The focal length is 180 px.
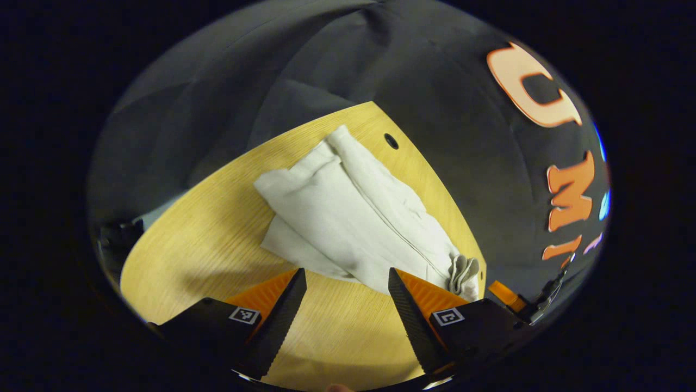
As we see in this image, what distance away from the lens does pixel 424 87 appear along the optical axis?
1.166 feet

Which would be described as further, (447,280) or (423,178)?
(423,178)

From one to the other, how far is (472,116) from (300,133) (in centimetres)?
46.6

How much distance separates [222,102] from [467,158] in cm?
74.3

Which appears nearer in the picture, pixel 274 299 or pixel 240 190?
pixel 274 299

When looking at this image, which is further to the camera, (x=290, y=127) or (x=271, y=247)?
(x=290, y=127)

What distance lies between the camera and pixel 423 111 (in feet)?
1.382

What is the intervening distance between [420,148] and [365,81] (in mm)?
305

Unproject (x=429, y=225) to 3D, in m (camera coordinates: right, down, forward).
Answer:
(0.190, 0.065, 0.361)

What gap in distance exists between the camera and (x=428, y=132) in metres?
0.468

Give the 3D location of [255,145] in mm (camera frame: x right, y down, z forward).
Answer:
(-320, -216, 523)

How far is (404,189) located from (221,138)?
0.570 meters

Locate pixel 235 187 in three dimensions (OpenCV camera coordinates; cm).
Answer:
(-11.4, -1.5, 15.2)

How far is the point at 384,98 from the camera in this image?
1.465 ft

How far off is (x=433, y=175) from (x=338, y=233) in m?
0.481

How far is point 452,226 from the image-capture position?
478 millimetres

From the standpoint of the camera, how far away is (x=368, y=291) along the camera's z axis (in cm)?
19.6

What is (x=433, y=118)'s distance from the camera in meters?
0.422

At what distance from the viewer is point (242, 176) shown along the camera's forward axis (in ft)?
0.529

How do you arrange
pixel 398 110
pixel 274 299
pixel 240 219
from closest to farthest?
pixel 274 299
pixel 240 219
pixel 398 110

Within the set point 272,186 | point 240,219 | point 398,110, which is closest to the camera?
point 240,219

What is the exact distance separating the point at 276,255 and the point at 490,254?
101.0 centimetres

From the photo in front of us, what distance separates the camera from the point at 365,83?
16.07 inches
